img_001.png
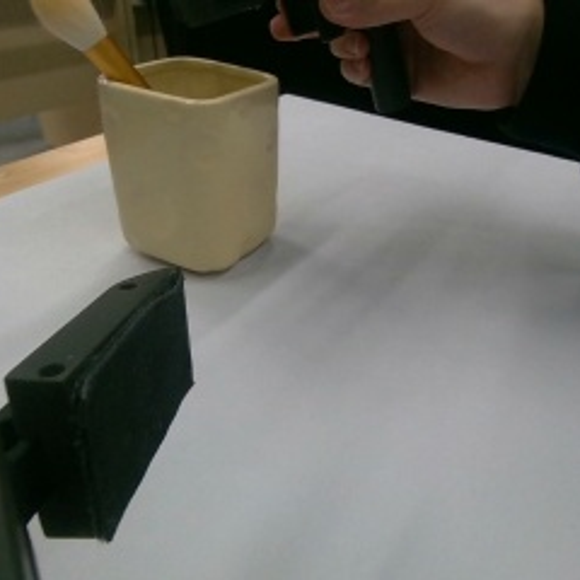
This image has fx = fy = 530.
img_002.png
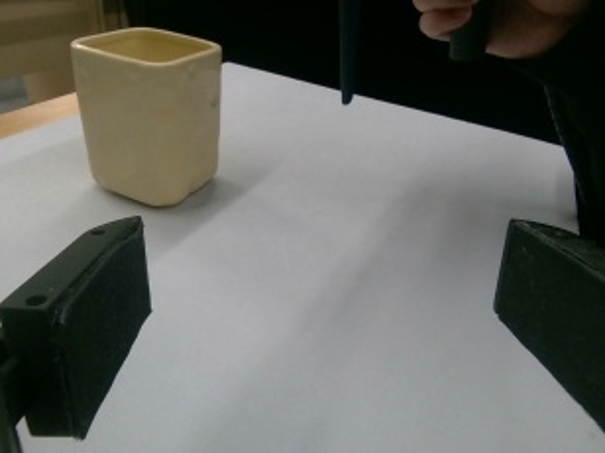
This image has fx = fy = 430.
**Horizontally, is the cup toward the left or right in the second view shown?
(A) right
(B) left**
B

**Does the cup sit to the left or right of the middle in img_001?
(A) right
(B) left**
B

